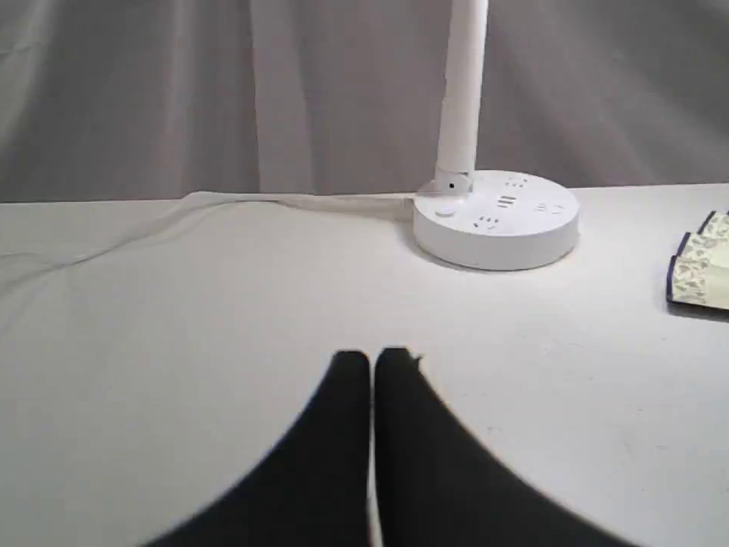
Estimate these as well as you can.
### Compute the depth of the lamp at (494, 217) in camera coordinates.
About 575mm

### As seen in the photo, which lies farther from the camera: point (500, 77) or point (711, 386)?
Point (500, 77)

### What's the z-distance of point (501, 180) from the camera?
About 641mm

